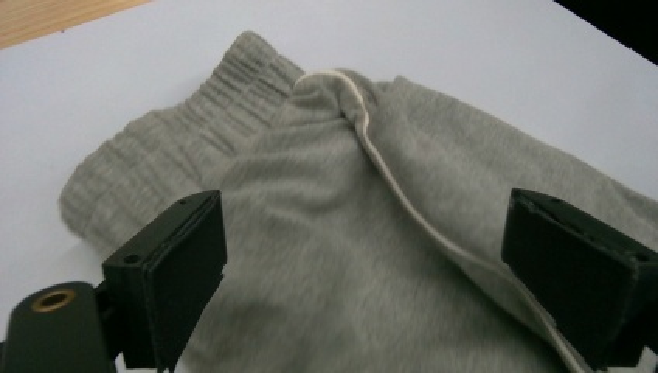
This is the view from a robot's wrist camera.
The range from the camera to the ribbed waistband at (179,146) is 18.9 cm.
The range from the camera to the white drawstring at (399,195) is 18.2 cm.
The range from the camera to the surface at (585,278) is 7.0 cm.
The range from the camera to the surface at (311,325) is 14.3 cm.
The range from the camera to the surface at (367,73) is 25.2 cm.
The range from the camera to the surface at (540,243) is 8.2 cm.
